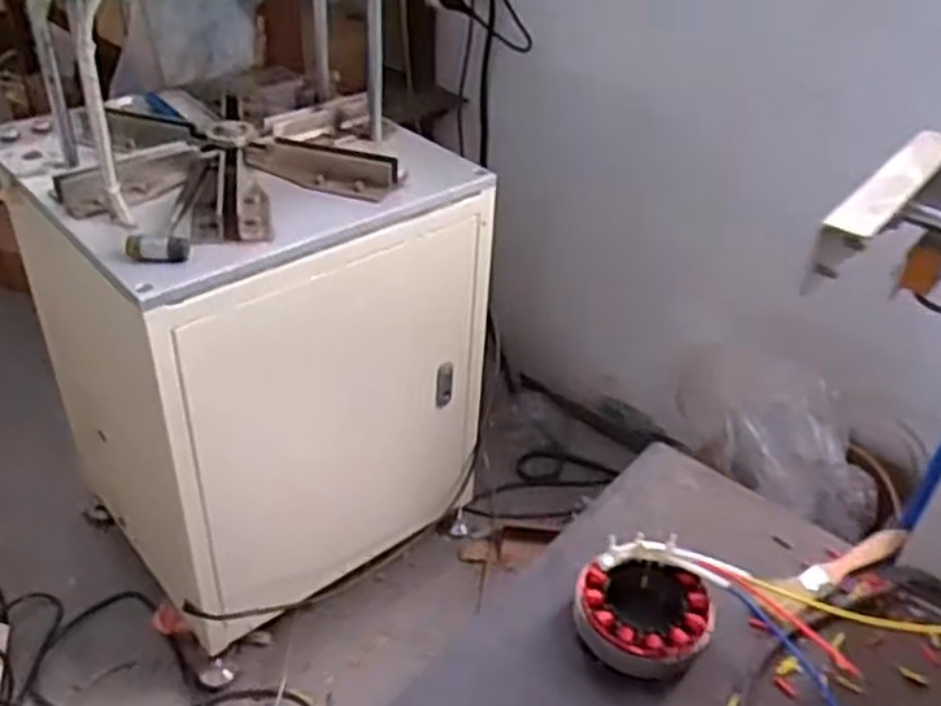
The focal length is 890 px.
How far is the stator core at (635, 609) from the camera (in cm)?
59.6
